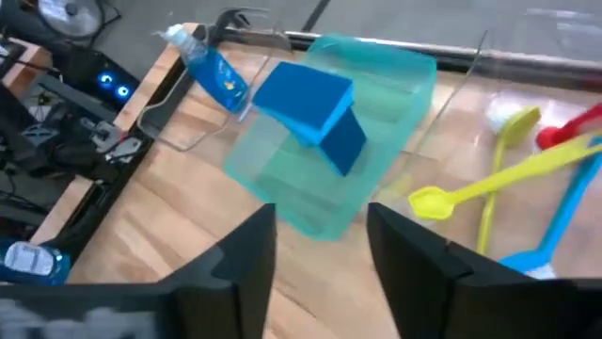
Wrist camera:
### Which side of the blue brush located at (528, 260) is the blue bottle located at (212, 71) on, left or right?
Left.

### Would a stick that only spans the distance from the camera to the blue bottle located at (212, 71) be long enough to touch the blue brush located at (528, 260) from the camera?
Yes.

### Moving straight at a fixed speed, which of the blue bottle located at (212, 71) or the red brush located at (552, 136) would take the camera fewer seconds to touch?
The red brush.

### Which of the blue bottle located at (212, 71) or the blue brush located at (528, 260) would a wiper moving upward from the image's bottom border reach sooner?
The blue brush.

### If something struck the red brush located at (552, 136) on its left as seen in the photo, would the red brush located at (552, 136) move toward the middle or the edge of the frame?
The edge.

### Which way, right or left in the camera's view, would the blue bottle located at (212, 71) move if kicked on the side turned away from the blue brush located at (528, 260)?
Right.

